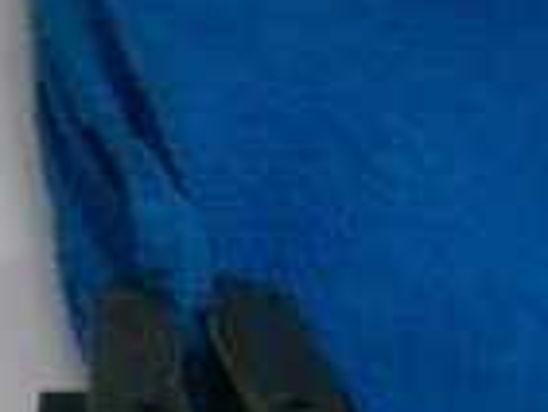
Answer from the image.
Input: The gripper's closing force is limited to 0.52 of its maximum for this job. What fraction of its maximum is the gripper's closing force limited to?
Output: The closing force is limited to 0.52 of its maximum.
Input: Depth check: is the surface at <297, 328> in front of the surface at <126, 9> from the camera's point of view? Reply YES or NO.
Output: YES.
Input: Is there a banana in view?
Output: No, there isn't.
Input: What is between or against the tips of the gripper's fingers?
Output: A piece of fabric
Input: Estimate depth: the surface at <495, 215>. Roughly is fine. Tell me briefly.
Output: Roughly 13 centimetres.
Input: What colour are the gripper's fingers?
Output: The gripper's fingers are black or very dark grey.
Input: is the camera less than 8.7 centimetres away from the blue cloth located at <518, 141>
Reply YES or NO.
Output: NO.
